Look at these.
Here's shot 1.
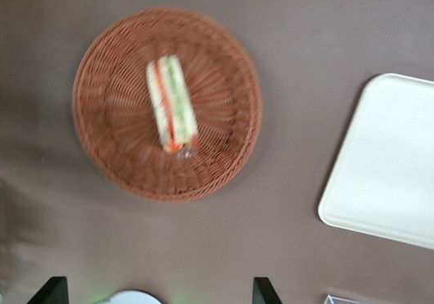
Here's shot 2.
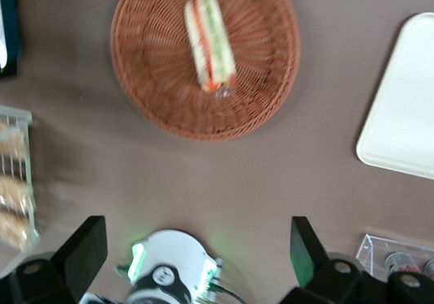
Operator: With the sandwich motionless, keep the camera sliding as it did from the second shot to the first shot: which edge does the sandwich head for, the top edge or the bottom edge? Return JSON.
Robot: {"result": "the bottom edge"}
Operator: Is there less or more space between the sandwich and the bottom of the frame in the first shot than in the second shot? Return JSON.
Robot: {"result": "less"}
